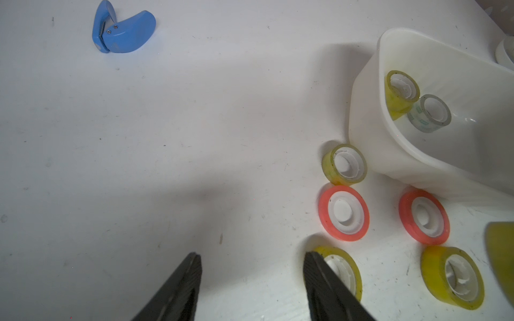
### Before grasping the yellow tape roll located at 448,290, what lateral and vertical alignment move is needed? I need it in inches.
7.0 inches to the right; 3.5 inches down

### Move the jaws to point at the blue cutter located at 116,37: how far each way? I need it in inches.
5.8 inches to the left; 4.3 inches up

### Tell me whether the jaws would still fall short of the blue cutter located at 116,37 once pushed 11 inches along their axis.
No

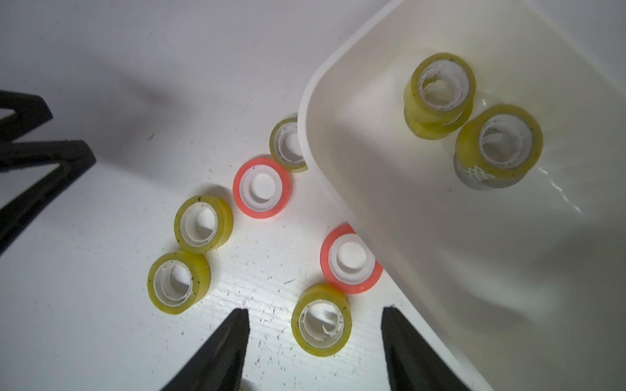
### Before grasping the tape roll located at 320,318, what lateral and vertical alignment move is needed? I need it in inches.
0.2 inches to the right; 3.6 inches down

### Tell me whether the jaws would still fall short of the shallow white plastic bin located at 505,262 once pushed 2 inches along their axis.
Yes

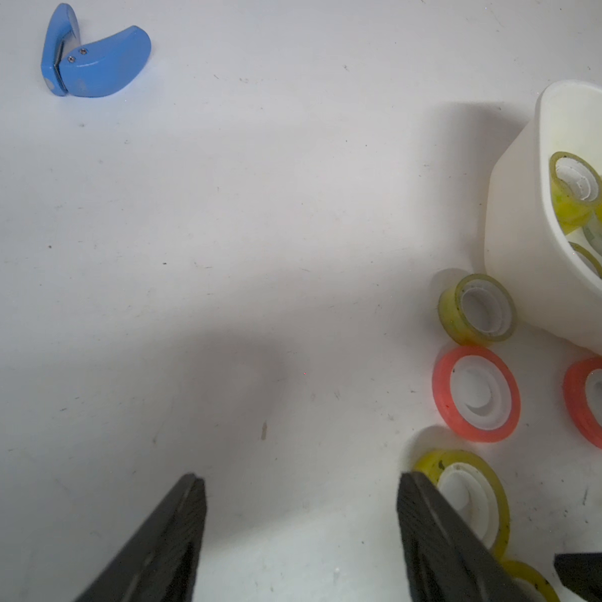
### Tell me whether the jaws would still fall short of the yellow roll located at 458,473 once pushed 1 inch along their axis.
Yes

